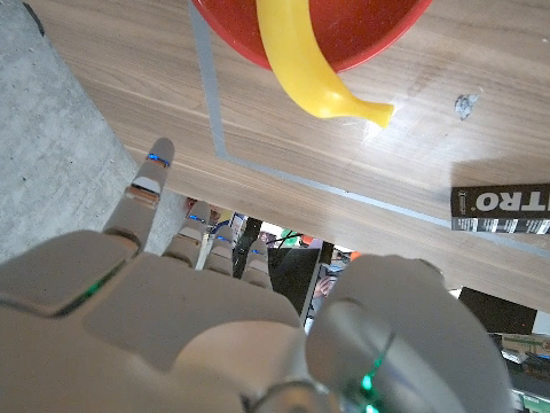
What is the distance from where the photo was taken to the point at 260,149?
1.325 feet

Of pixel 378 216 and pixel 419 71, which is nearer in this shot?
pixel 419 71

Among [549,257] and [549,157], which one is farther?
[549,257]

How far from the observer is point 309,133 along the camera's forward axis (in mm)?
343

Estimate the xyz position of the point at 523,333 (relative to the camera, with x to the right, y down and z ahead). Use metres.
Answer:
(0.704, 0.334, 0.748)

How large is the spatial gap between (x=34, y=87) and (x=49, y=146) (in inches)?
3.06

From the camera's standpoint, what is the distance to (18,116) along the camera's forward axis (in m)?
0.318

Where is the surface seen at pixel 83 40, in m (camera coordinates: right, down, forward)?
(-0.239, -0.190, 0.310)

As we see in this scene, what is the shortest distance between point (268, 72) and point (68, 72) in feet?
1.042

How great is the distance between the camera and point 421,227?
474mm

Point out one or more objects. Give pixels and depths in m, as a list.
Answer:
- box (528, 210): 0.305 m

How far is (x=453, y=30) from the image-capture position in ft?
0.669

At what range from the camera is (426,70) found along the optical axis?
234 millimetres

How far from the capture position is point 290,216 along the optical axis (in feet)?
1.963

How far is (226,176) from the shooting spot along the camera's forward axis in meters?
0.511

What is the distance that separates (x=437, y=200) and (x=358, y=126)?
18.4 centimetres

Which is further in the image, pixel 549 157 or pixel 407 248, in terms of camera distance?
pixel 407 248

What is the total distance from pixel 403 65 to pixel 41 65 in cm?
44.1
